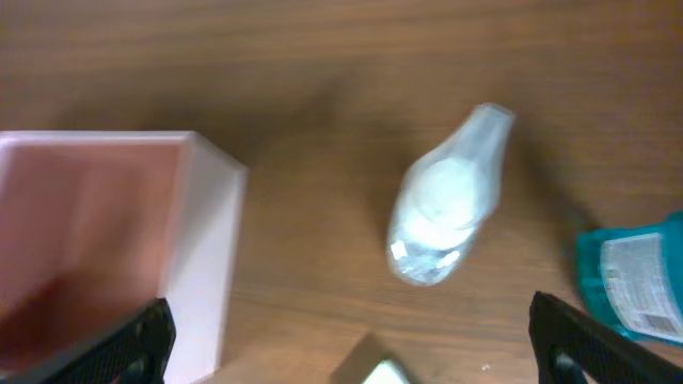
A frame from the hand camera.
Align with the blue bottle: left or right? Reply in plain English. right
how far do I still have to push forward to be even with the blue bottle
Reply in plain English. Still 102 mm.
